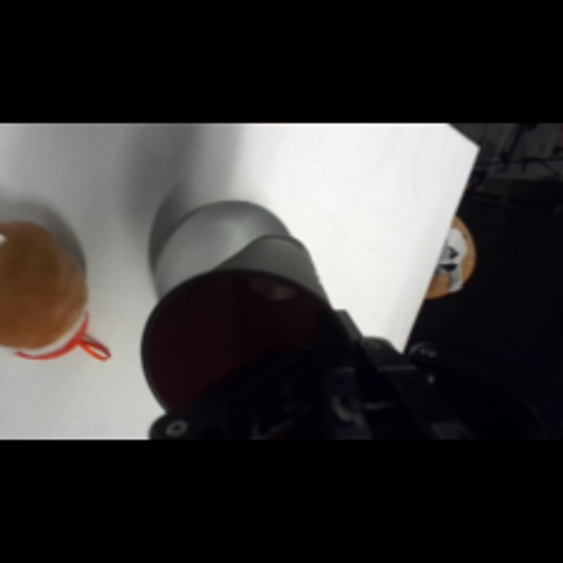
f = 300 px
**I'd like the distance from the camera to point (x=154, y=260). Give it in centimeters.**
approximately 35.6cm

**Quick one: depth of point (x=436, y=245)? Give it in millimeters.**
approximately 654mm

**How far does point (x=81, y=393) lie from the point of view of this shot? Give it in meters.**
approximately 0.363m

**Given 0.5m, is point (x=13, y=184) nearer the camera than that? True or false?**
true

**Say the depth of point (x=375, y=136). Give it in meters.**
approximately 0.474m

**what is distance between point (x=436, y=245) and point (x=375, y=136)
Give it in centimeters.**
approximately 29.7cm

